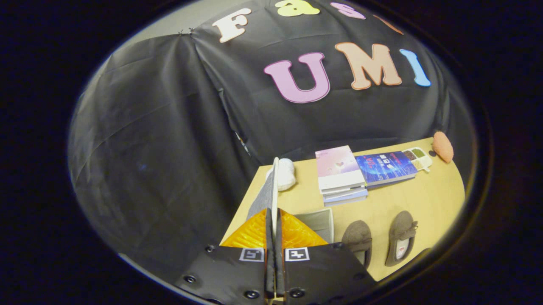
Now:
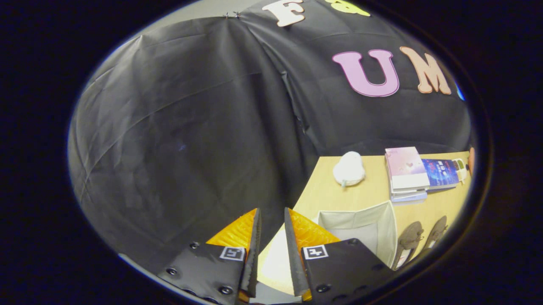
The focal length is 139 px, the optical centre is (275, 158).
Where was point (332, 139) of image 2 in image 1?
[269, 148]
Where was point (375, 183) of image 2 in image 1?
[309, 186]
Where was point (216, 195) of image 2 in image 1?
[163, 206]
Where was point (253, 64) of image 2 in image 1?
[191, 85]
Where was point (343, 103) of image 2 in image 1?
[276, 113]
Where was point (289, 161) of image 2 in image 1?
[228, 173]
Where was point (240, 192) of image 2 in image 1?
[183, 203]
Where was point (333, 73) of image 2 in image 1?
[266, 85]
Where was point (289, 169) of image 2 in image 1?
[229, 180]
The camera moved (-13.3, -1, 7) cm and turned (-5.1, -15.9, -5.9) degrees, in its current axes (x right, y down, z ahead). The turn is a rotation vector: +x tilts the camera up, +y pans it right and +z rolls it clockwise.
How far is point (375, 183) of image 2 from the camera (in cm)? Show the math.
Match in image 1: (309, 186)
Lens distortion: too large to triangulate
Depth by eye ≈ 49.0 cm
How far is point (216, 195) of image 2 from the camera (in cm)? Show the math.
Match in image 1: (163, 206)
Lens distortion: too large to triangulate
Depth by eye ≈ 43.5 cm
